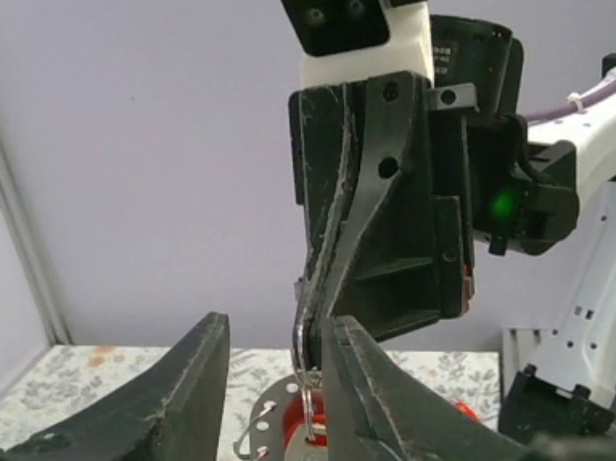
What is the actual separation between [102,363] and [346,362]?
36.33 inches

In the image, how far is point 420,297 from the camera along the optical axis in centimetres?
25.1

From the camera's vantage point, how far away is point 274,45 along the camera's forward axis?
0.799 m

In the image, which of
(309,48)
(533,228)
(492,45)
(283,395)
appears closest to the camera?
(283,395)

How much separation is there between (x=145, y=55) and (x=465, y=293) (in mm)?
702

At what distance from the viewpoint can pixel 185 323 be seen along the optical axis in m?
1.008

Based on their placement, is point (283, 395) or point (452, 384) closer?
point (283, 395)

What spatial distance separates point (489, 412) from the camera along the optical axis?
73.3 centimetres

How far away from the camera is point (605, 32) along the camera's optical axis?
2.326 feet

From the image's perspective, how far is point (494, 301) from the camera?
2.861ft

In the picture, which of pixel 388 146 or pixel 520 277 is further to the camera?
pixel 520 277

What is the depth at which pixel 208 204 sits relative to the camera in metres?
0.913

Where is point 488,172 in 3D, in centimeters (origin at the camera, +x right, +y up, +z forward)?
(10.2, 3.3, 36.0)

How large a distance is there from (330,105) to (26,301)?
2.987 feet

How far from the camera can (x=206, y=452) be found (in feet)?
0.366

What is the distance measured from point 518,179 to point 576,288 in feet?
0.751

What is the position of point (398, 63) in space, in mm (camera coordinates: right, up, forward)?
(38, 70, 267)

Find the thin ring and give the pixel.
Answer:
(306,326)

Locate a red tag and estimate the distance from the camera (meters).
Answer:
(296, 410), 0.186 meters
